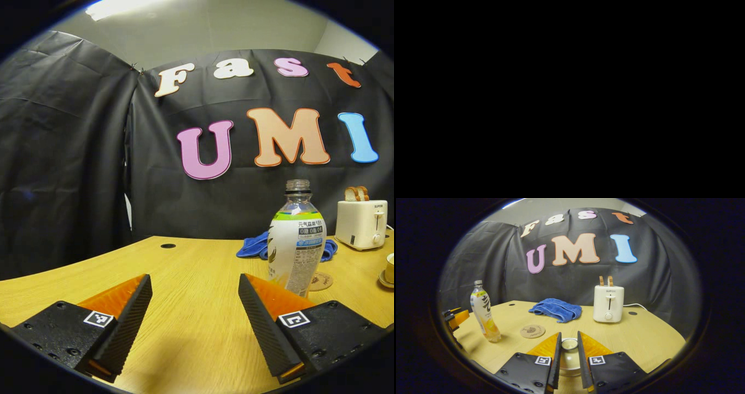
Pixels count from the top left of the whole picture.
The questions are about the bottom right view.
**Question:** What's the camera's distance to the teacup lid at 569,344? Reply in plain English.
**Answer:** 11.7 cm, roughly.

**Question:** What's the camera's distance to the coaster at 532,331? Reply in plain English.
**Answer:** 27.5 cm, roughly.

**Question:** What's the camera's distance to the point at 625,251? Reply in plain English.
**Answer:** 49.1 cm, roughly.

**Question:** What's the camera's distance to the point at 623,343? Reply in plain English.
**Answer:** 19.4 cm, roughly.

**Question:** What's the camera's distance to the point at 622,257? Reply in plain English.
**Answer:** 51.8 cm, roughly.

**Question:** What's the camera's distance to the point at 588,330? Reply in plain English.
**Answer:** 30.4 cm, roughly.

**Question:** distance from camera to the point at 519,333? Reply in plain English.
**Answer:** It's 25.7 cm away.

